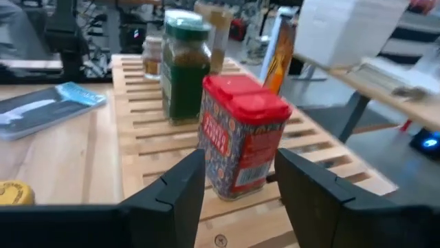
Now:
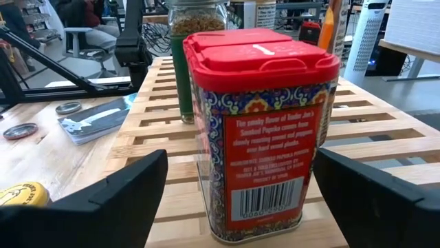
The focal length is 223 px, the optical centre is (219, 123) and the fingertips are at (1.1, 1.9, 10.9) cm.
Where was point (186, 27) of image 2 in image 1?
[184, 59]
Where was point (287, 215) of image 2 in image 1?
[259, 182]
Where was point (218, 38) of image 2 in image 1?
[230, 85]
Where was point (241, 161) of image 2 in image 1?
[248, 154]
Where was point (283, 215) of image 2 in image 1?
[258, 182]
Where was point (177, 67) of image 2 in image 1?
[172, 84]
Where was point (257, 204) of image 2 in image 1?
[249, 176]
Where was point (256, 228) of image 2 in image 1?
[245, 190]
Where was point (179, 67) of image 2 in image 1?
[175, 85]
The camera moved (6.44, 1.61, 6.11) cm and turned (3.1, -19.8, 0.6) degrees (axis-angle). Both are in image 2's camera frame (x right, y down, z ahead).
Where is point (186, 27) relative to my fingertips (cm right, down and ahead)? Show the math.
In image 1: (184, 59)
Lens distortion: small
Without the rotation = (184, 59) rotated by (-3.1, 19.8, -0.6) degrees = (261, 72)
Parallax in x = 261 − 186 = 75 px
Pixels from centre = 261 − 219 = 42 px
Depth = (focal length × move right − pixels from centre × move ahead) ÷ parallax = (223 × 6.44 − 42 × 6.11) ÷ 75 = (1436.12 − 256.62) ÷ 75 = 1179.5 ÷ 75 = 15.7 cm
Right of the camera = (x − centre x) × depth ÷ focal length = (186 − 219) × 15.7 ÷ 223 = -2.3 cm
Down from the camera = (y − centre y) × depth ÷ focal length = (27 − 123) × 15.7 ÷ 223 = -6.8 cm
From the fingertips = (right, down, depth) − fingertips = (-2.3, -6.8, 15.7) − (1.1, 1.9, 10.9) = (-3.4, -8.7, 4.8) cm
Between the fingers? no
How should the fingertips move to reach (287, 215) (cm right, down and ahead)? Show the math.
In image 1: (259, 182)
Lens distortion: small
Without the rotation = (259, 182) rotated by (-3.1, 19.8, -0.6) degrees = (350, 203)
Parallax in x = 350 − 287 = 63 px
Pixels from centre = 350 − 219 = 131 px
Depth = (focal length × move right − pixels from centre × move ahead) ÷ parallax = (223 × 6.44 − 131 × 6.11) ÷ 63 = (1436.12 − 800.41) ÷ 63 = 635.71 ÷ 63 = 10.1 cm
Right of the camera = (x − centre x) × depth ÷ focal length = (287 − 219) × 10.1 ÷ 223 = 3.1 cm
Down from the camera = (y − centre y) × depth ÷ focal length = (215 − 123) × 10.1 ÷ 223 = 4.2 cm
From the fingertips = (right, down, depth) − fingertips = (3.1, 4.2, 10.1) − (1.1, 1.9, 10.9) = (2.0, 2.3, -0.8) cm
Between the fingers? no
